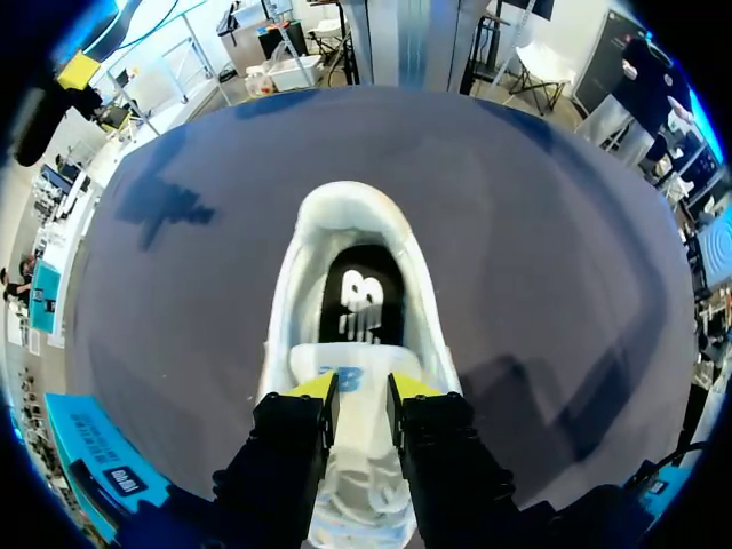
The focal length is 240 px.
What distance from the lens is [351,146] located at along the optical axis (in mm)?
258

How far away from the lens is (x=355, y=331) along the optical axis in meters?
0.162

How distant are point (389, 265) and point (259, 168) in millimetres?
220

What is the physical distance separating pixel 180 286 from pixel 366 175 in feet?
0.826

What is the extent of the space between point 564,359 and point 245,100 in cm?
259.5

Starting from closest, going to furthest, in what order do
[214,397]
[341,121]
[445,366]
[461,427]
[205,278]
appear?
[461,427], [445,366], [214,397], [205,278], [341,121]

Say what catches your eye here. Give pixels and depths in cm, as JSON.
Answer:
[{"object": "white tongue", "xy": [320, 363], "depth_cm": 11.8}]

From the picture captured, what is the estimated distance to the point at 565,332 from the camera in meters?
0.177

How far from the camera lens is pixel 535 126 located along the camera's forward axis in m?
0.261

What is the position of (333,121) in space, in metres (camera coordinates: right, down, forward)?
(-0.042, -0.215, 0.277)

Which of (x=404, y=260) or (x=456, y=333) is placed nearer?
(x=404, y=260)

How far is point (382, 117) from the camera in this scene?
0.272 meters

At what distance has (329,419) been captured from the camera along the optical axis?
0.088 meters

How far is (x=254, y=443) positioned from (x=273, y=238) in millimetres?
202

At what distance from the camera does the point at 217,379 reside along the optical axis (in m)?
0.194

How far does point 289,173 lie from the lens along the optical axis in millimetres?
255

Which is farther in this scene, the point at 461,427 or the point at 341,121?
the point at 341,121

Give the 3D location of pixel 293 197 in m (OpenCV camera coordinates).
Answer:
(-0.076, -0.089, 0.243)
